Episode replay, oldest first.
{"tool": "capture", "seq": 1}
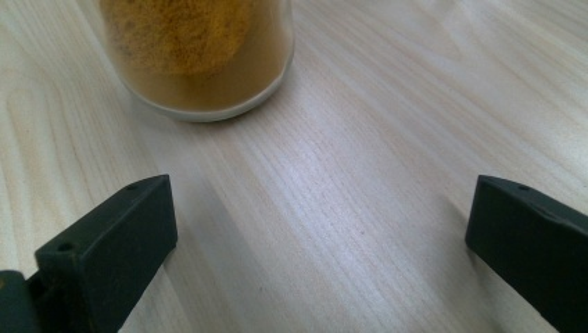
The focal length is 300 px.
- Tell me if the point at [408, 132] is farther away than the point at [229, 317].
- yep
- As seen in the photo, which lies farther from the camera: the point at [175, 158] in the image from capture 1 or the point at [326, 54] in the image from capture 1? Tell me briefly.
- I think the point at [326, 54] in the image from capture 1.
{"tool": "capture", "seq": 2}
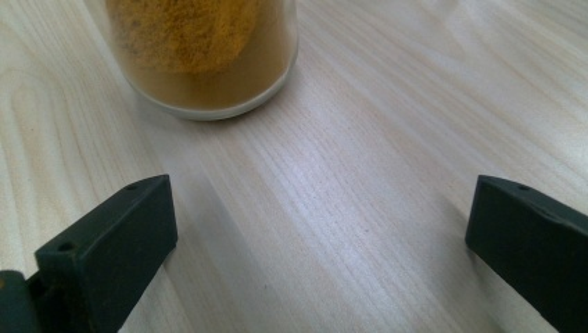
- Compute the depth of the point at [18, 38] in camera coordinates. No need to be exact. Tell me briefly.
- 17 cm from the camera.
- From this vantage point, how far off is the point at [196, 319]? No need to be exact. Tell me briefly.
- Around 11 cm.
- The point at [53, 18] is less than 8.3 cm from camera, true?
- nope
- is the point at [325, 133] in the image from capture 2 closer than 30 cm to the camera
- yep
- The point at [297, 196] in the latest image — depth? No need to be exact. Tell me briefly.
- It's about 13 cm away.
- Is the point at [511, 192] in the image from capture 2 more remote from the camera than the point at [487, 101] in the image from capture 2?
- nope
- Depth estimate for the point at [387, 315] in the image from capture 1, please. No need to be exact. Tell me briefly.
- The camera is 11 cm from the point at [387, 315] in the image from capture 1.
